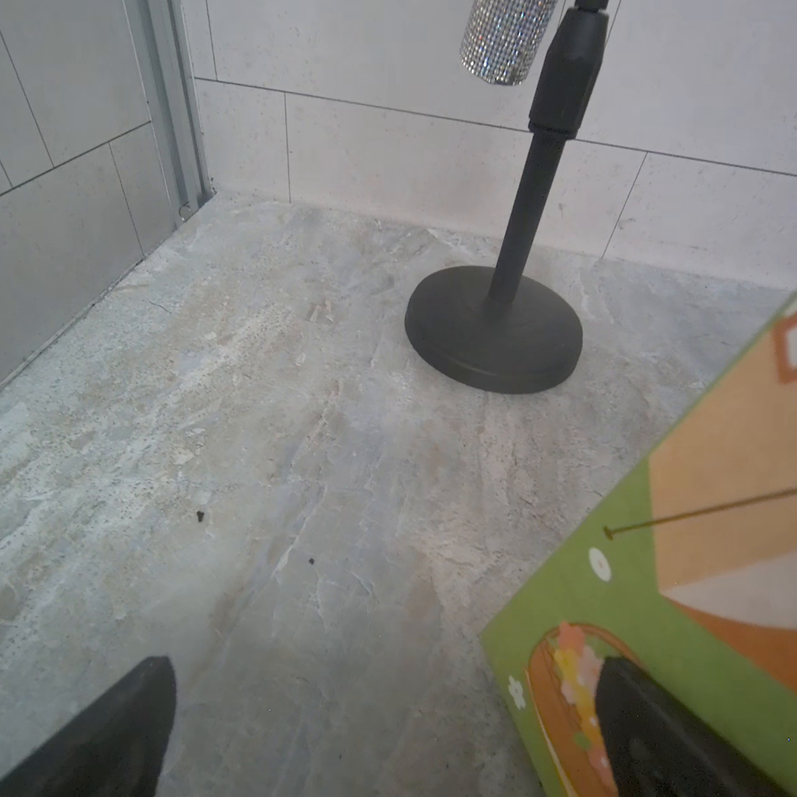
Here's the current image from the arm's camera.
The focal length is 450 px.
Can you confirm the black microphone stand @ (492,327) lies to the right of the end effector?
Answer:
Yep.
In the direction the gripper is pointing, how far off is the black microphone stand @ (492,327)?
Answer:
204 mm.
